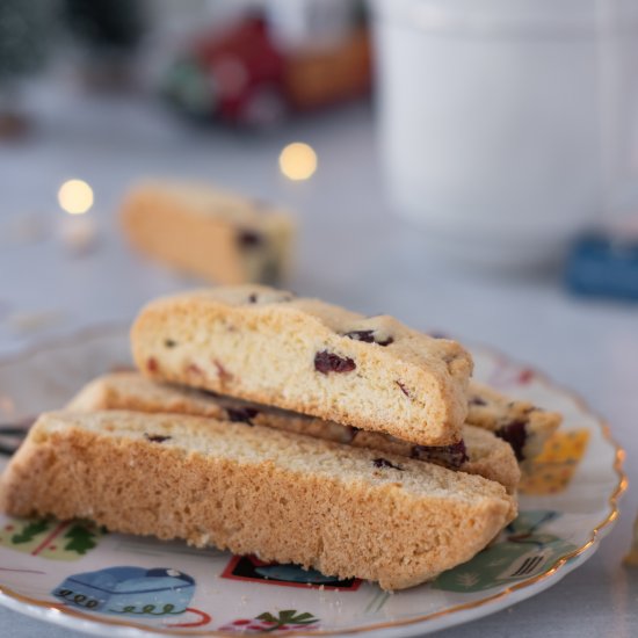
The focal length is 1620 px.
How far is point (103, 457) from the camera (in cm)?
38.9
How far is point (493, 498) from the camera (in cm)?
35.7
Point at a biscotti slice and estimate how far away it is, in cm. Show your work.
Pixel: (240, 411)
Edge pixels: (87, 386), (515, 463)
Size in pixels = √((515 − 87)² + (463 − 386)²) = 435 px
Physical size ≈ 10.8 cm
Distance = focal length × physical size ÷ size in pixels = 1620 × 10.8 ÷ 435 = 40.2 cm
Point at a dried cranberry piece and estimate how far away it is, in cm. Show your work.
Pixel: (442, 454)
Edge pixels: (411, 452), (469, 457)
Size in pixels = √((469 − 411)² + (457 − 452)²) = 58 px
Physical size ≈ 1.4 cm
Distance = focal length × physical size ÷ size in pixels = 1620 × 1.4 ÷ 58 = 39.1 cm
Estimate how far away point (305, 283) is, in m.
0.594
